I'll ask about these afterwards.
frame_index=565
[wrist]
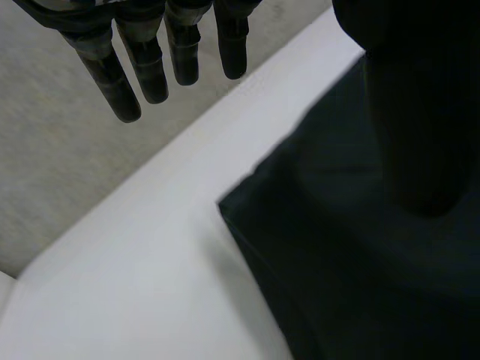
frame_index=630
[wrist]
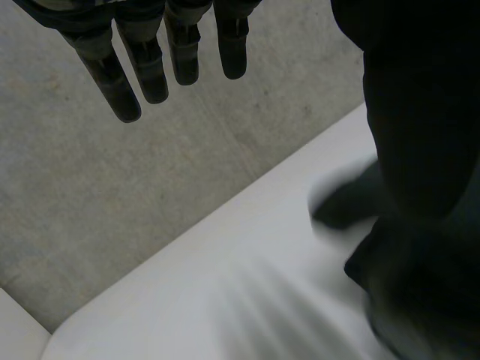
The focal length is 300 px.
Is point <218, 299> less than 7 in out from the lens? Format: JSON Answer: {"estimate": false}
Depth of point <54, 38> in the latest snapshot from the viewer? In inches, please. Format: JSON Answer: {"estimate_in": 22.3}
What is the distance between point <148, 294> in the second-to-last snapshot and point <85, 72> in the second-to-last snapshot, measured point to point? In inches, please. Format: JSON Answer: {"estimate_in": 17.4}
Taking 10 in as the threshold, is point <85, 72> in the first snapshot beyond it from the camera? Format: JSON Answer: {"estimate": true}
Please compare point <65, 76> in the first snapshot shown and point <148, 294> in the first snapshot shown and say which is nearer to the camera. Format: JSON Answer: {"estimate": "point <148, 294> in the first snapshot shown"}
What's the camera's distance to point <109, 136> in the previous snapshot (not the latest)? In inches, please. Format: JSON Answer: {"estimate_in": 22.8}
